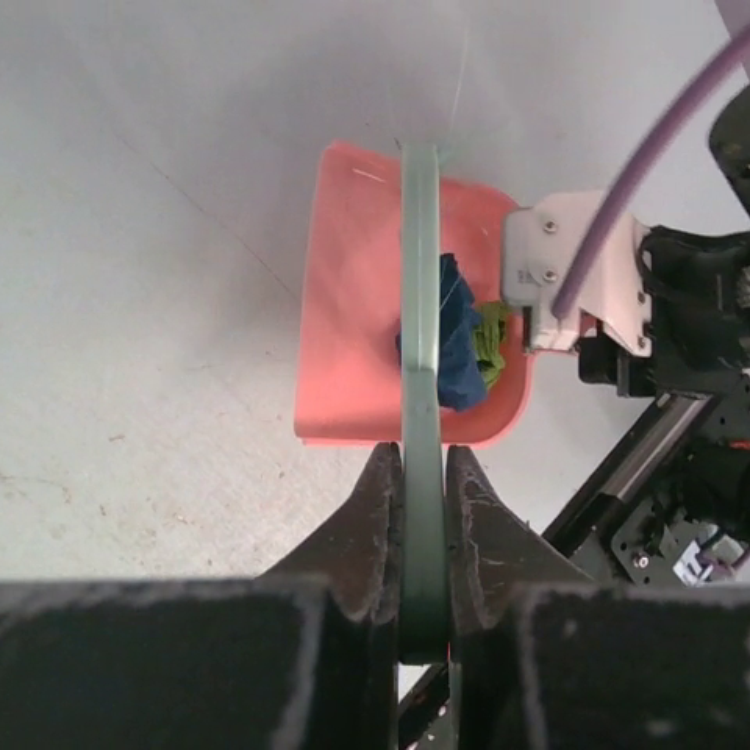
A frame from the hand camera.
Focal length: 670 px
**Tell me whether the dustpan at (355, 313) is left or right of the end effector.
[A] right [B] left**
[B]

**How much does the wrist need to advance for the fingertips to be even with the dustpan at (355, 313)?
[A] 4 in [B] 2 in [C] 15 in [D] 7 in**
[D]

